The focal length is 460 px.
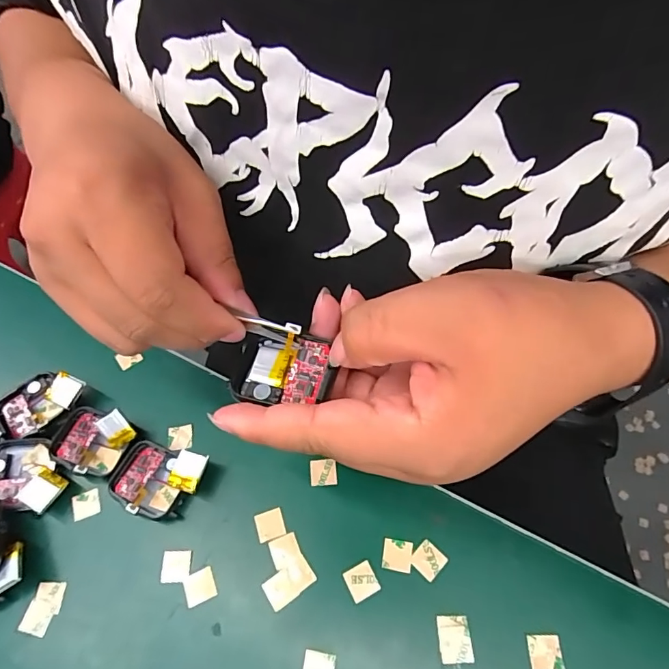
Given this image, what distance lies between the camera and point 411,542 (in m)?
0.252

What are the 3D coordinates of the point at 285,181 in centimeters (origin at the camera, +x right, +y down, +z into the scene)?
(-2.4, -7.6, 22.8)

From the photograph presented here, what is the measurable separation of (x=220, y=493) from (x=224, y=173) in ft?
0.596

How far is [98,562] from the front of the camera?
0.838ft

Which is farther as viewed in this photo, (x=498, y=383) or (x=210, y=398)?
(x=210, y=398)

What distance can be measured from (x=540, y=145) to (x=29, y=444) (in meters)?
0.321

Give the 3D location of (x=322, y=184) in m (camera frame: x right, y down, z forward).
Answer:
(-0.006, -0.071, 0.218)

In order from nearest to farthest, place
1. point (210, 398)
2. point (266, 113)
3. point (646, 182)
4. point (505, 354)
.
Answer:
point (505, 354) → point (646, 182) → point (266, 113) → point (210, 398)

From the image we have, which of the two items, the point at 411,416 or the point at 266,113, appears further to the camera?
the point at 266,113

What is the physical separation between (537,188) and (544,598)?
200 mm

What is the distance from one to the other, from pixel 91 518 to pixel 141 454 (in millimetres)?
44

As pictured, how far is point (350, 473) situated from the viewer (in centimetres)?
27.3

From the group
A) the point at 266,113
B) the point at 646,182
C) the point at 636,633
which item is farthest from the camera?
the point at 636,633

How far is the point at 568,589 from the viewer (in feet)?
0.764

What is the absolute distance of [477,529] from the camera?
9.83 inches

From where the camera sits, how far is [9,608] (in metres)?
0.245

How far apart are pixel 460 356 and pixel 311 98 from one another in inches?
4.76

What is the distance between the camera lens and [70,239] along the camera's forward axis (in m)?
0.166

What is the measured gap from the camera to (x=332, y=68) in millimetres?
177

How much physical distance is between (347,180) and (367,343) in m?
0.086

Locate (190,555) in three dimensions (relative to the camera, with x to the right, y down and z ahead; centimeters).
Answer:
(-8.0, 12.2, 25.3)

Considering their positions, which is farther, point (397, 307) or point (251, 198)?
point (251, 198)

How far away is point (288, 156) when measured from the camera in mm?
214
